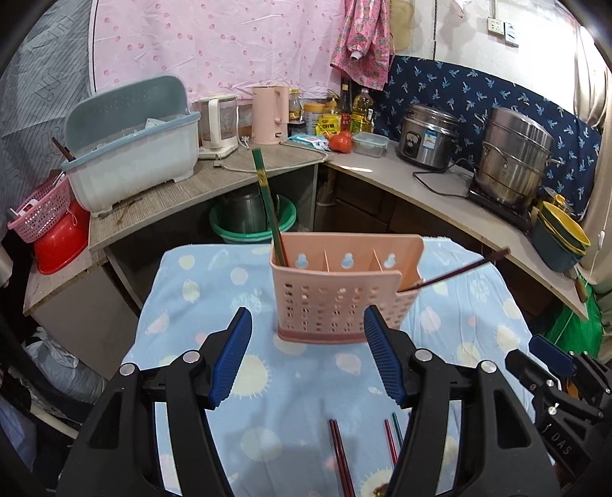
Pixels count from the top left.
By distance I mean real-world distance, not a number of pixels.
**What's the length of the vector from pixel (336, 443) to pixel (278, 329)?**
roughly 18.6 cm

**Identify whichever of pixel (312, 330) and pixel (327, 290) lies farther from the camera.**
pixel (312, 330)

**Less than 8.9 cm from the camera: is that where pixel (428, 385) is? Return a boolean.**
true

**Can you tell me whether pixel (424, 231) or pixel (336, 443) is closer to the camera?**
pixel (336, 443)

